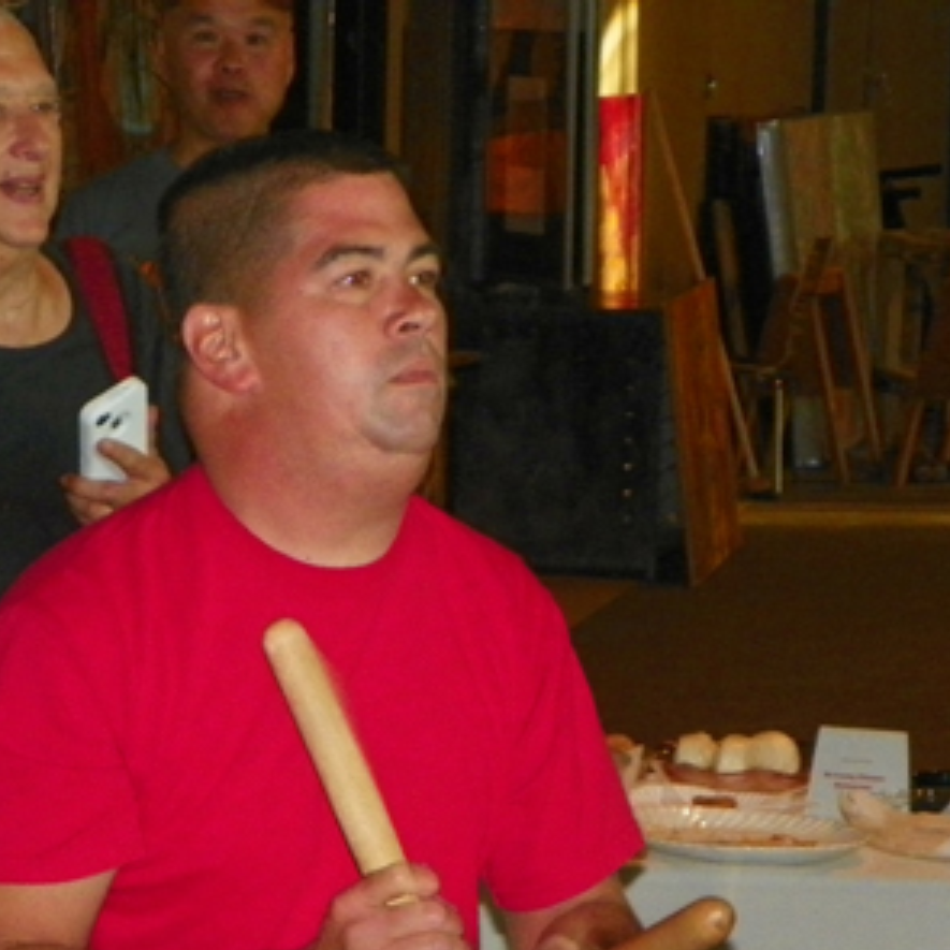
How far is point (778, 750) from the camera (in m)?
6.50
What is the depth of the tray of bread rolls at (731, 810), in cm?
615.1
